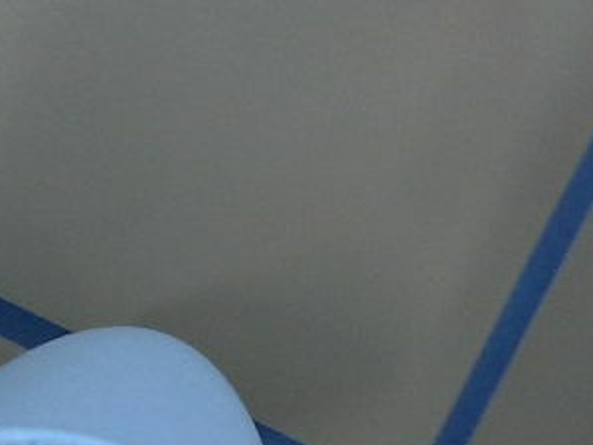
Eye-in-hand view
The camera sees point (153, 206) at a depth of 10.0 inches.
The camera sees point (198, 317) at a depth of 10.1 inches.
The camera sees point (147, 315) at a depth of 9.9 inches.
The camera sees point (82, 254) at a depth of 9.8 inches.
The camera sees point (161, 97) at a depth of 10.0 inches.
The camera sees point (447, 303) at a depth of 10.8 inches.
